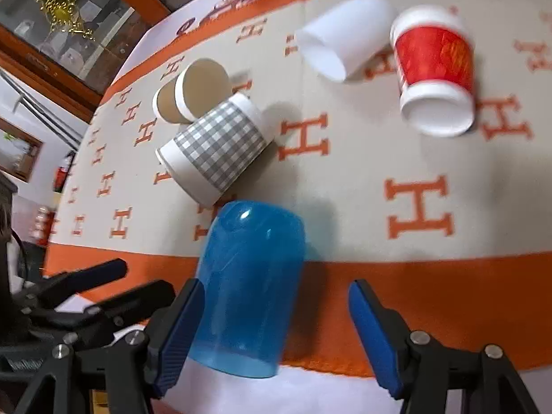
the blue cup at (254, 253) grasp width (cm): 6.0
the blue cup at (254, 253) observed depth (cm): 14.9
